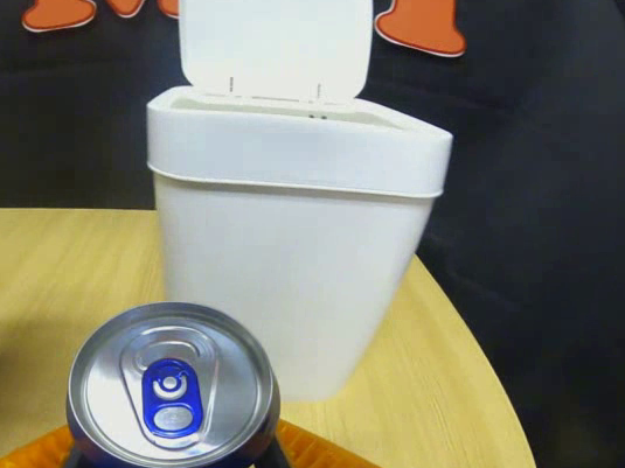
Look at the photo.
Input: Tell me if pixel (242, 295) is beyond 50 cm from the camera.
Output: No.
Input: What depth does the camera see pixel (123, 210) at? No need to be exact. Answer in a sentence.
Output: From where the picture was taken, pixel (123, 210) is about 59 cm away.
Input: What's the depth to the bin seen at (291, 231)? No need to be exact. Answer in a sentence.
Output: The bin seen at (291, 231) sits 21 cm from the camera.
Input: Is the gap between the camera and pixel (27, 219) smaller than 100 cm?
Output: Yes.
Input: What's the range from the camera to pixel (381, 211)? No need to be exact. Answer in a sentence.
Output: Pixel (381, 211) appears at a camera distance of 22 cm.
